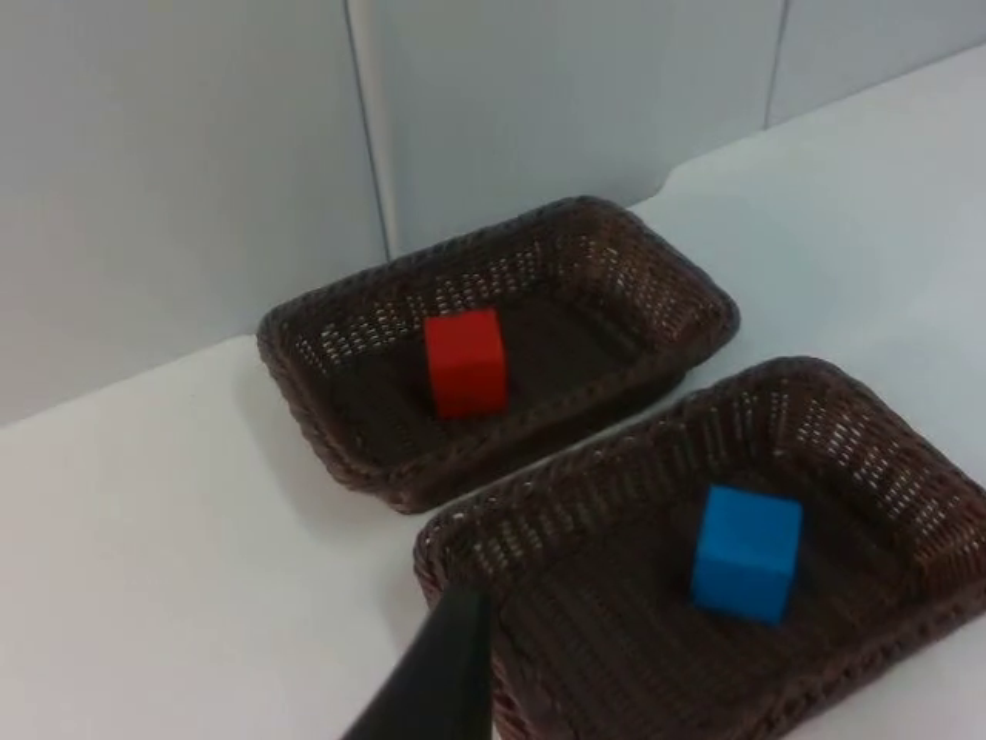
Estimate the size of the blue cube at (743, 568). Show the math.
True size ~ 6.8 cm
Edges: (734, 614), (759, 495)
Size in the image = sqrt((759 - 734)**2 + (614 - 495)**2) = 122 px
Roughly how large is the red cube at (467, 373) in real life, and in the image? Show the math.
True size ~ 6.7 cm
Edges: (460, 313), (473, 413)
Size in the image = sqrt((473 - 460)**2 + (413 - 313)**2) = 101 px
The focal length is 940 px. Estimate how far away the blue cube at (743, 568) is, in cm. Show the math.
Distance from the camera = focal length * true size / size in the image = 940 * 6.8 / 122 = 52.4 cm
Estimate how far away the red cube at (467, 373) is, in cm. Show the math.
Distance from the camera = focal length * true size / size in the image = 940 * 6.7 / 101 = 62.4 cm
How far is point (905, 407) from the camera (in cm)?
65.3
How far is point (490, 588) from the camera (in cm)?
54.5
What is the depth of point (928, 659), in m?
0.522
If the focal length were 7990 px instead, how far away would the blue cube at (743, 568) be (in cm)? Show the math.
Distance from the camera = focal length * true size / size in the image = 7990 * 6.8 / 122 = 445.3 cm
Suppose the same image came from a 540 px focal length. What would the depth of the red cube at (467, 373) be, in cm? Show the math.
Distance from the camera = focal length * true size / size in the image = 540 * 6.7 / 101 = 35.8 cm
